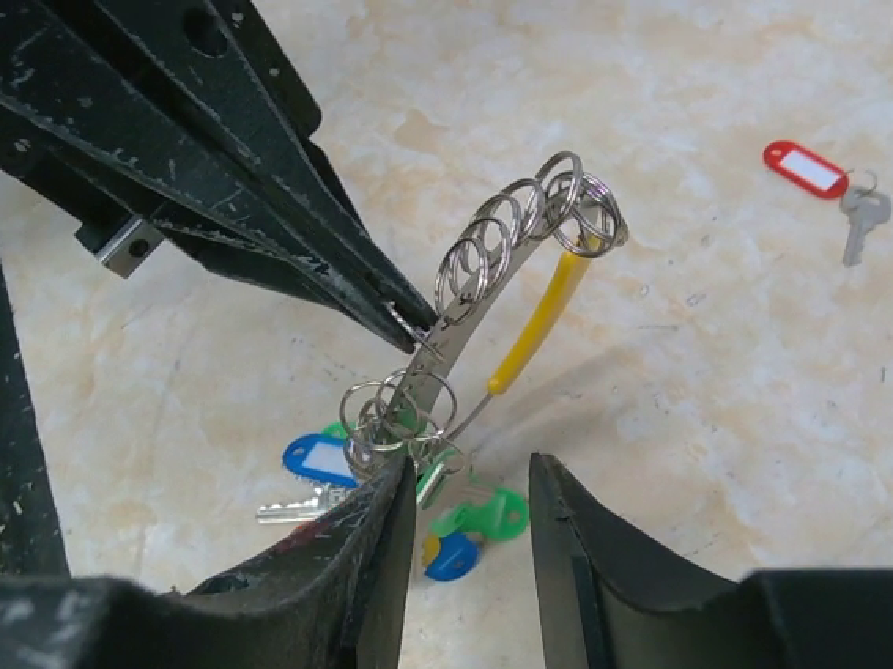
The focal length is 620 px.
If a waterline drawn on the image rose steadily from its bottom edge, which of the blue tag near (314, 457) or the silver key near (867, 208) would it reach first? the blue tag
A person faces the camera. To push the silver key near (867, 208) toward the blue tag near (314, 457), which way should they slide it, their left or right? right
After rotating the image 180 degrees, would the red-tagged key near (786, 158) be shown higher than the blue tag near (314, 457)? no
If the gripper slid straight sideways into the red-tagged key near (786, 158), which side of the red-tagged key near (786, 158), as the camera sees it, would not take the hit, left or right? right
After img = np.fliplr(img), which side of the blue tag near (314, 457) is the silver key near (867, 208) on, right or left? left
